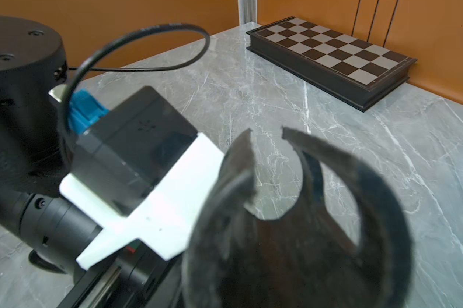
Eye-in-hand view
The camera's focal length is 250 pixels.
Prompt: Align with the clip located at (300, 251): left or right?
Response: right

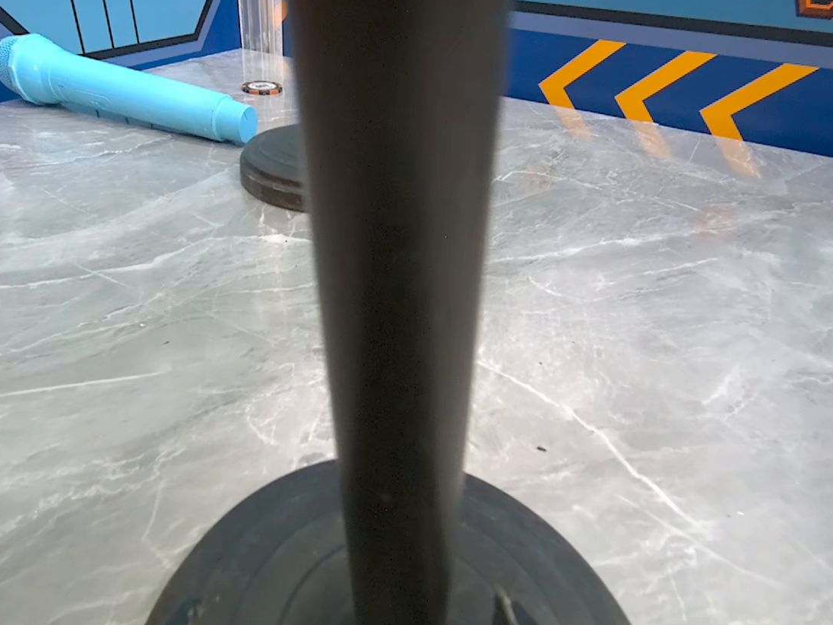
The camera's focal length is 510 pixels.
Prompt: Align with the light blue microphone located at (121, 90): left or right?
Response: left

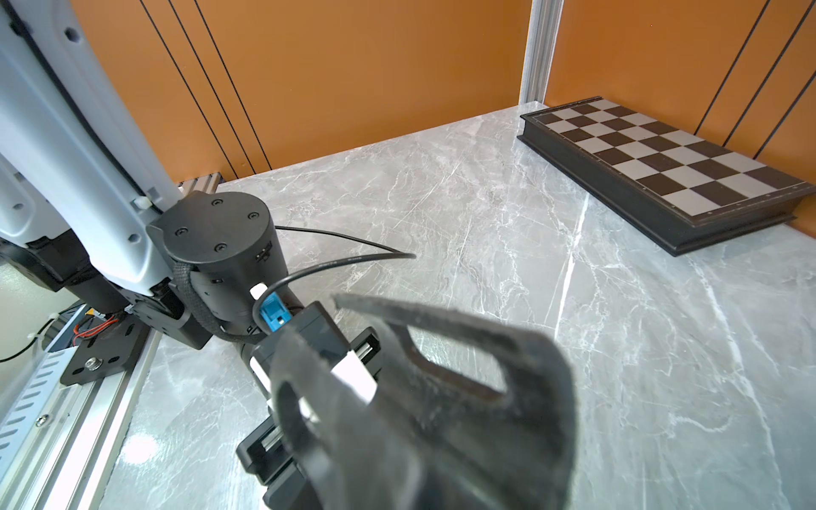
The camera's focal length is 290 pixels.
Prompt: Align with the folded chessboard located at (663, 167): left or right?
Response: right

